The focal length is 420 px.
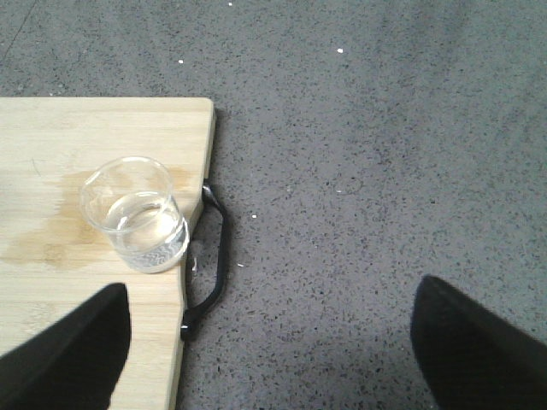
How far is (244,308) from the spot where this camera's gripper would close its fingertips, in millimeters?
158

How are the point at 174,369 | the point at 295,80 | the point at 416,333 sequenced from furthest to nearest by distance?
1. the point at 295,80
2. the point at 174,369
3. the point at 416,333

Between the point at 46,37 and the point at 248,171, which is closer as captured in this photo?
the point at 248,171

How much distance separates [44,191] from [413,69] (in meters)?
0.327

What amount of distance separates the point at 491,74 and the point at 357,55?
0.122 metres

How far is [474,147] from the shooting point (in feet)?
1.109

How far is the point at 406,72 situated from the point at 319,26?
105 mm

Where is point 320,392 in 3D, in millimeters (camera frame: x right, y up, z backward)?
(25, -112, -240)

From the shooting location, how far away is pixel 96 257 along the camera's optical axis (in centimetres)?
27.1

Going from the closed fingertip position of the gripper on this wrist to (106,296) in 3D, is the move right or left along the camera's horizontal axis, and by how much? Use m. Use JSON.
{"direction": "left", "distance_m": 0.042}

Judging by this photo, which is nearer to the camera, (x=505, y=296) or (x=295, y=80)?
(x=505, y=296)

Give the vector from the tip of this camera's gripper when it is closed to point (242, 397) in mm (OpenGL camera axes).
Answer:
(-20, -83, -122)

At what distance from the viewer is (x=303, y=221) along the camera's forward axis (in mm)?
304

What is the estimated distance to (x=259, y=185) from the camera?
32.3 cm

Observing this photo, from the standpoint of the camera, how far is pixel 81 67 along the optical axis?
40.3cm

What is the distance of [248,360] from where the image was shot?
0.251 meters

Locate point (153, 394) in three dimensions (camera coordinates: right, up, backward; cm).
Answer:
(-6.6, -10.5, -22.5)

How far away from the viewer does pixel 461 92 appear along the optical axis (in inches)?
14.66

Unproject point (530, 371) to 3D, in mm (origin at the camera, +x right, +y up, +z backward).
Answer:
(42, -29, -70)

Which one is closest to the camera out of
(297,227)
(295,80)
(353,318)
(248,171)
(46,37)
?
(353,318)

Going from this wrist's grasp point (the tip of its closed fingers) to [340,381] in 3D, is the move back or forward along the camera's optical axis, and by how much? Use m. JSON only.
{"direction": "forward", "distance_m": 0.126}

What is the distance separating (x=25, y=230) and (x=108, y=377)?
0.228m

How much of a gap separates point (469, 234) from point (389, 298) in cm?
7.8

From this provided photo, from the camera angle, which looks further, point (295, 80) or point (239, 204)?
point (295, 80)

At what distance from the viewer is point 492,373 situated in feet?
0.260

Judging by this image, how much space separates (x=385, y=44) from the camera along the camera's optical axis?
0.412 m

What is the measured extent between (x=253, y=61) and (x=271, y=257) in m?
0.207
